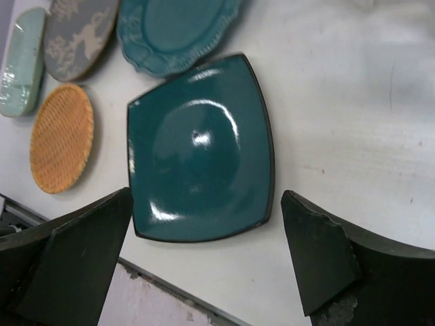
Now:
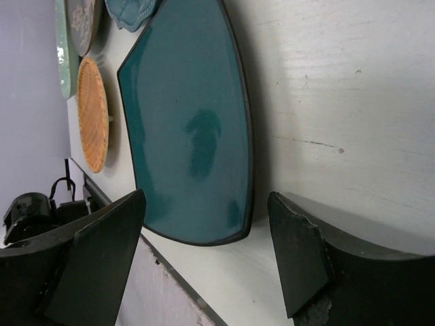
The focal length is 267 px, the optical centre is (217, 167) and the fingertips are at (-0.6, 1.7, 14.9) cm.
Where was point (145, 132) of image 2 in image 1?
[154, 155]
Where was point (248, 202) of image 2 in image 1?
[269, 197]
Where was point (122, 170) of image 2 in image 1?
[90, 192]
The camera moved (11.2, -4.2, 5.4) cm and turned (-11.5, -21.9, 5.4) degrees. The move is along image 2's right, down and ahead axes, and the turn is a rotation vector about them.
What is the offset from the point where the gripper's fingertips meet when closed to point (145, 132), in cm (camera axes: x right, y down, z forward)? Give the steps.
Match in image 1: (154, 155)
Lens distortion: small
Corrected for the turn = (154, 155) rotated by (11.5, 21.9, -5.4) degrees = (254, 101)
Disparity in x = 254 − 145 = 109 px
Pixels from centre = 254 − 217 = 37 px
Depth = (focal length × move right − pixels from centre × move ahead) ÷ disparity = (267 × 11.2 − 37 × 5.4) ÷ 109 = (2990.4 − 199.8) ÷ 109 = 2790.6 ÷ 109 = 25.6 cm
Right of the camera = (x − centre x) × depth ÷ focal length = (145 − 217) × 25.6 ÷ 267 = -6.9 cm
Down from the camera = (y − centre y) × depth ÷ focal length = (132 − 167) × 25.6 ÷ 267 = -3.4 cm
Offset = (right, down, depth) − fingertips = (-6.9, -3.4, 25.6) − (-0.6, 1.7, 14.9) = (-6.3, -5.1, 10.7) cm
If I closed now, would that point be between the fingertips? no
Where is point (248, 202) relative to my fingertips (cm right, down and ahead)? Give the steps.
Match in image 1: (269, 197)
Lens distortion: small
Corrected for the turn = (269, 197) rotated by (11.5, 21.9, -5.4) degrees = (390, 132)
Disparity in x = 390 − 248 = 142 px
Pixels from centre = 390 − 217 = 173 px
Depth = (focal length × move right − pixels from centre × move ahead) ÷ disparity = (267 × 11.2 − 173 × 5.4) ÷ 142 = (2990.4 − 934.2) ÷ 142 = 2056.2 ÷ 142 = 14.5 cm
Right of the camera = (x − centre x) × depth ÷ focal length = (248 − 217) × 14.5 ÷ 267 = 1.7 cm
Down from the camera = (y − centre y) × depth ÷ focal length = (202 − 167) × 14.5 ÷ 267 = 1.9 cm
Offset = (right, down, depth) − fingertips = (1.7, 1.9, 14.5) − (-0.6, 1.7, 14.9) = (2.3, 0.2, -0.4) cm
If I closed now, would that point be between the fingertips? maybe
